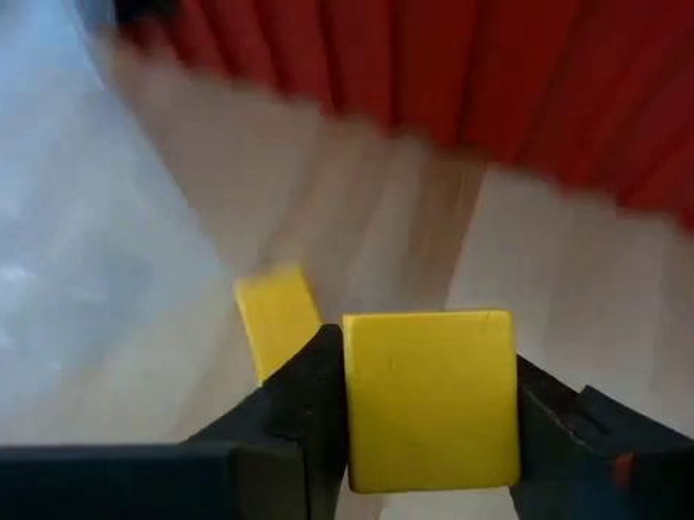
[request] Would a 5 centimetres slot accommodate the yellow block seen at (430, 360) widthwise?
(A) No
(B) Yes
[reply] B
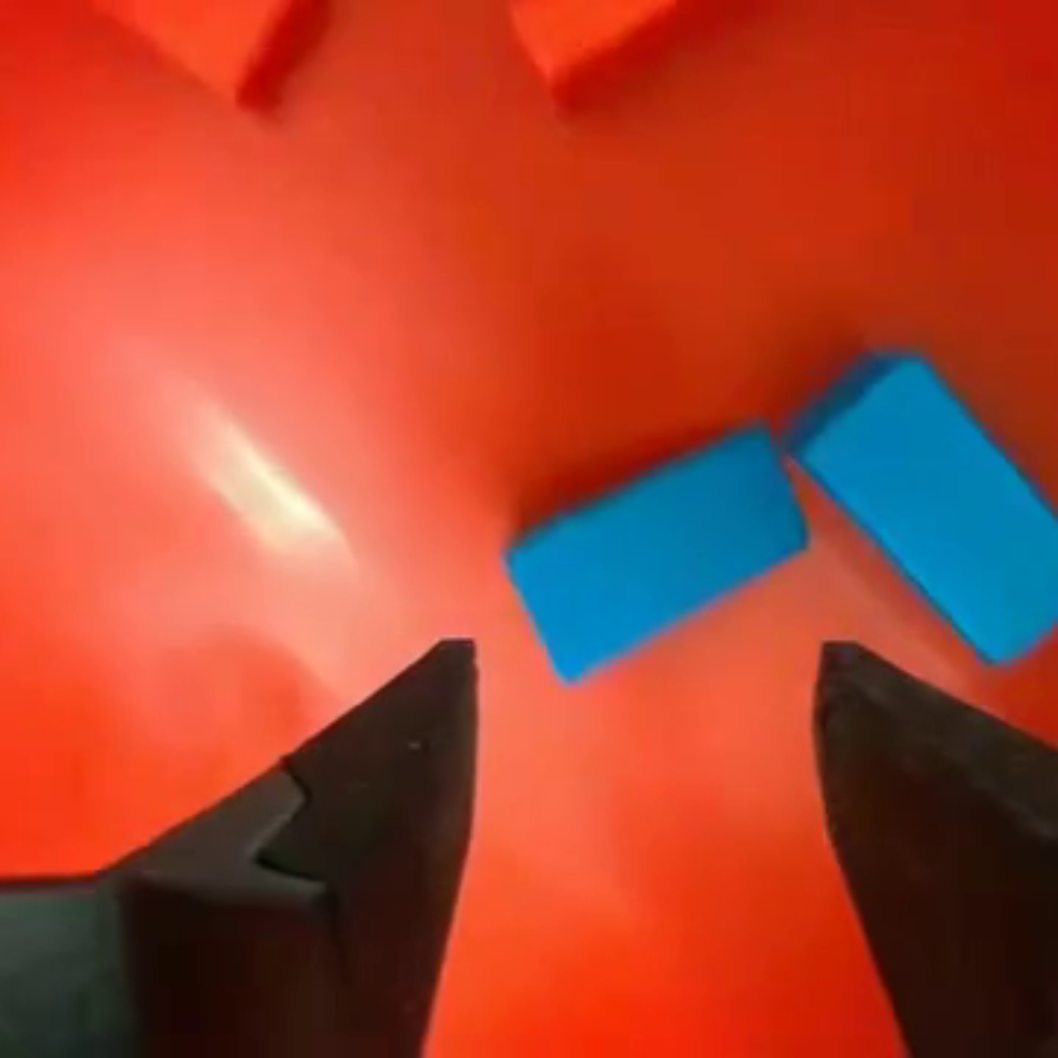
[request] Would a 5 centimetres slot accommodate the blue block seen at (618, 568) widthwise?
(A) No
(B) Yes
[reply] B
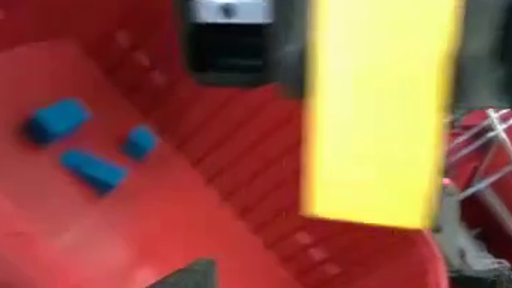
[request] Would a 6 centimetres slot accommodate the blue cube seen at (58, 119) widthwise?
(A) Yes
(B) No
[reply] A
